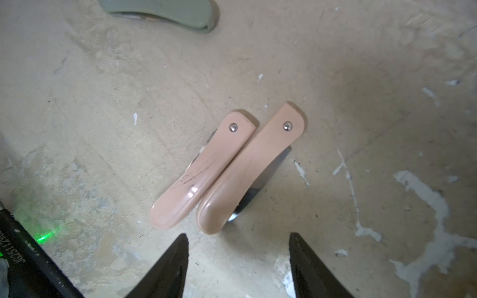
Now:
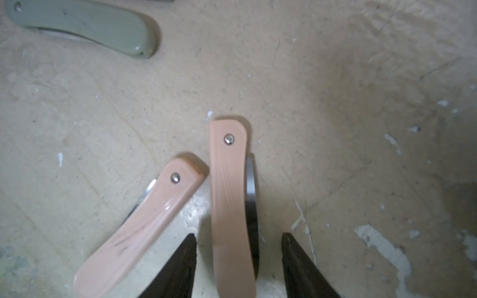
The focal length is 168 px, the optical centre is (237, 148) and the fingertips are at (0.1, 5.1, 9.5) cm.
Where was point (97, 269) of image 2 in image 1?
[168, 203]
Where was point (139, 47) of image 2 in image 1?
[203, 22]
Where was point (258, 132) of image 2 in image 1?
[303, 90]
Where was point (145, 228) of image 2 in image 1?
[209, 168]
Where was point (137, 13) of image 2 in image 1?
out of view
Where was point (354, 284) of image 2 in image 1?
[392, 224]
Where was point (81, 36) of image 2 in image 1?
[156, 16]
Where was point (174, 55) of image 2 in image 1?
[230, 29]
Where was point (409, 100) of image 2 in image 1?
[448, 56]
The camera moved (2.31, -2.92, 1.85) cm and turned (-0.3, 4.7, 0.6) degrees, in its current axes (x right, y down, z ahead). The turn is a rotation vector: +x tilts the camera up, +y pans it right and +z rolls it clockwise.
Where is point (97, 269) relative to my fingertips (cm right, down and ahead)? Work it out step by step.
Match in image 1: (168, 203)
Lens distortion: small
Without the rotation = (168, 203) rotated by (0.3, -4.7, -0.6) degrees = (152, 205)
Parallax in y = 205 − 269 = -64 px
Pixels from centre = 205 − 148 = 57 px
Depth = (focal length × move down − pixels from centre × move ahead) / parallax = (168 × (-2.92) − 57 × 1.85) / (-64) = (-490.56 − 105.45) / (-64) = -596.01 / (-64) = 9.3 cm
Right of the camera ≈ -7.8 cm
Down from the camera ≈ 6.3 cm
Offset = (right, down, depth) − fingertips = (-7.8, 6.3, 9.3) − (0.1, 5.1, 9.5) = (-7.9, 1.2, -0.2) cm
Between the fingers? no
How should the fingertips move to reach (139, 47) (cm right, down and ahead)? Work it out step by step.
Match in image 1: (203, 22)
Lens distortion: small
Without the rotation = (203, 22) rotated by (0.3, -4.7, -0.6) degrees = (187, 18)
Parallax in x = 187 − 139 = 48 px
Pixels from centre = 187 − 237 = -50 px
Depth = (focal length × move right − pixels from centre × move ahead) / parallax = (168 × 2.31 − (-50) × 1.85) / 48 = (388.08 − (-92.5)) / 48 = 480.58 / 48 = 10.0 cm
Right of the camera ≈ -5.8 cm
Down from the camera ≈ -5.6 cm
Offset = (right, down, depth) − fingertips = (-5.8, -5.6, 10.0) − (0.1, 5.1, 9.5) = (-5.9, -10.7, 0.5) cm
Between the fingers? no
